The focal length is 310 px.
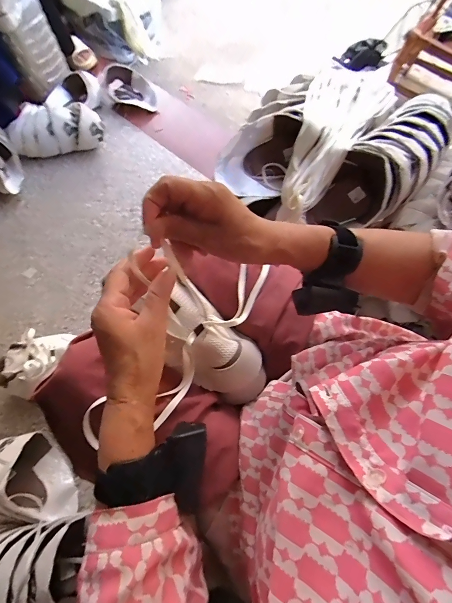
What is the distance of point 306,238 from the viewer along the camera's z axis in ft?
0.996

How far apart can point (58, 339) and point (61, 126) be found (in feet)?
2.429

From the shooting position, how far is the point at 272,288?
435 millimetres

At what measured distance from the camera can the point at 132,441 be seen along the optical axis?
0.249 m

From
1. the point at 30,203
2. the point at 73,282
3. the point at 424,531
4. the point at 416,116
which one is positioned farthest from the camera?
the point at 30,203

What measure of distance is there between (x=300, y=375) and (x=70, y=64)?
1517 mm

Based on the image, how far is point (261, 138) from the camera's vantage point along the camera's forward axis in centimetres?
68.6

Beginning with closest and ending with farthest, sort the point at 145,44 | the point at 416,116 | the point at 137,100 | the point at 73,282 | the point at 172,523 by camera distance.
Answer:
the point at 172,523 < the point at 416,116 < the point at 73,282 < the point at 137,100 < the point at 145,44

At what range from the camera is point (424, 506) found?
0.601 feet

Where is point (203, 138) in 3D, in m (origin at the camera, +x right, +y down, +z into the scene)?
(-0.089, -0.653, 1.248)

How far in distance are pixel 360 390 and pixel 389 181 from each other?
495 millimetres

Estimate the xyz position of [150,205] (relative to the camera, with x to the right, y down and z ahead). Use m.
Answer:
(-0.066, -0.084, 0.275)

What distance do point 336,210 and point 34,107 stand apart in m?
1.023

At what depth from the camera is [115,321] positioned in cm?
26.3

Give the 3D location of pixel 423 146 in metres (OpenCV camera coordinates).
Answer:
(0.387, -0.304, 0.612)

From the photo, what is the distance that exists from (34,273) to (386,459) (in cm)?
100.5

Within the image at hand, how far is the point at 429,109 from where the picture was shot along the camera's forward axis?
65.1cm

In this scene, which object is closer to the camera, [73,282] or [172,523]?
[172,523]

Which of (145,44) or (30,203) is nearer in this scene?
(30,203)

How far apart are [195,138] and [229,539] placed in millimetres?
1304

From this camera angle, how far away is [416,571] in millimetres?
166

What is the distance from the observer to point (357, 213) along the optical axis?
704 mm
